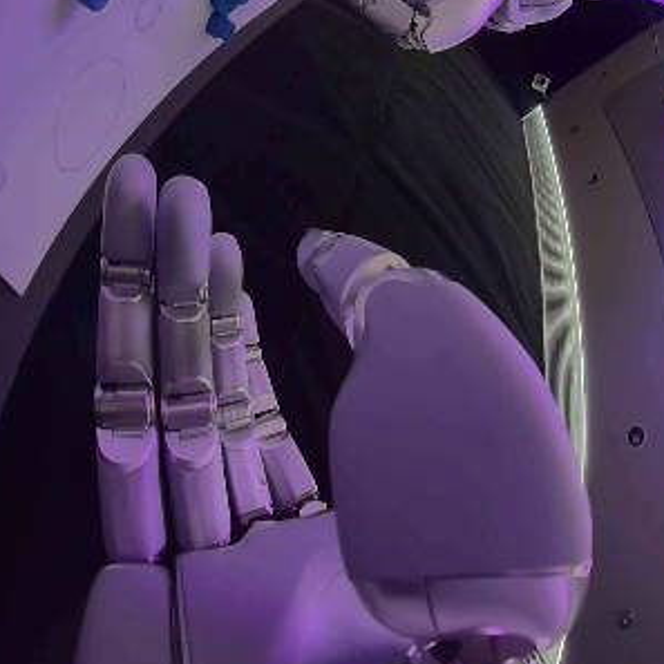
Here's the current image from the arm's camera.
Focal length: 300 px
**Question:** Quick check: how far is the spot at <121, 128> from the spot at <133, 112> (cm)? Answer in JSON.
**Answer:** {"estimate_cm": 1.4}

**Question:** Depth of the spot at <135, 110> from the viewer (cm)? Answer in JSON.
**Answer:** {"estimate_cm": 18.1}

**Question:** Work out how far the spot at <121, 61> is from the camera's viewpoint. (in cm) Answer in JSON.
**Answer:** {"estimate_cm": 13.7}

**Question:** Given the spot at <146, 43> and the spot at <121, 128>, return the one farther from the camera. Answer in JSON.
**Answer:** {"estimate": "spot at <121, 128>"}

